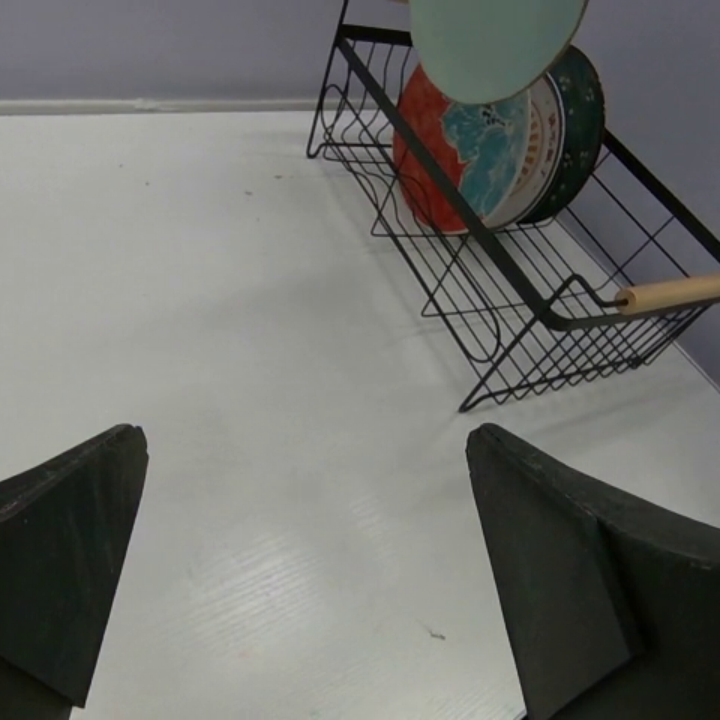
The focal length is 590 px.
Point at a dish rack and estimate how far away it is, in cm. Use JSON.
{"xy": [527, 284], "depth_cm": 44.6}
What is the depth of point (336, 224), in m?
0.66
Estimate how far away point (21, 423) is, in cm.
40.6
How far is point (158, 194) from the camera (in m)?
0.59
